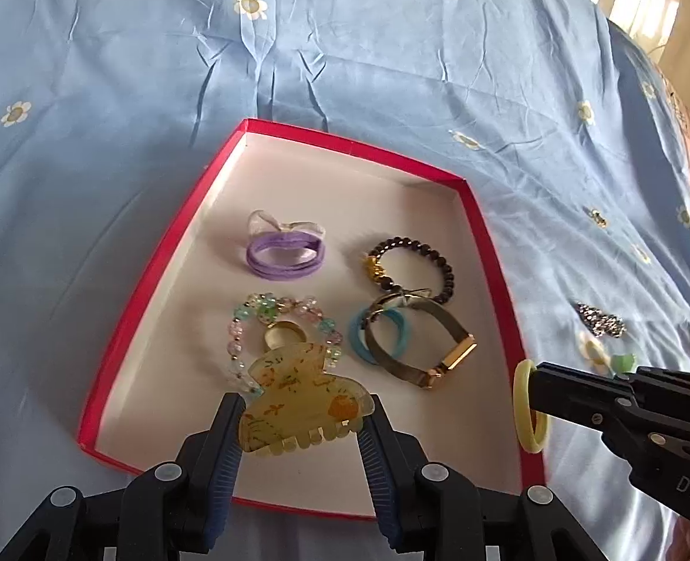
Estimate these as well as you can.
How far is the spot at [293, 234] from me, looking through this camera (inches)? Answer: The camera is 8.6 in from the spot at [293, 234].
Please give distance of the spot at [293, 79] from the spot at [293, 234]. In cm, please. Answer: I'd say 29.6 cm.
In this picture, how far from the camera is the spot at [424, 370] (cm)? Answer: 19.8 cm, roughly.
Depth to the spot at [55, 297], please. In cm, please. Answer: Roughly 16.2 cm.
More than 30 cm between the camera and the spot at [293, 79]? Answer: yes
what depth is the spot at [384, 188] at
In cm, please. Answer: Close to 31.5 cm.
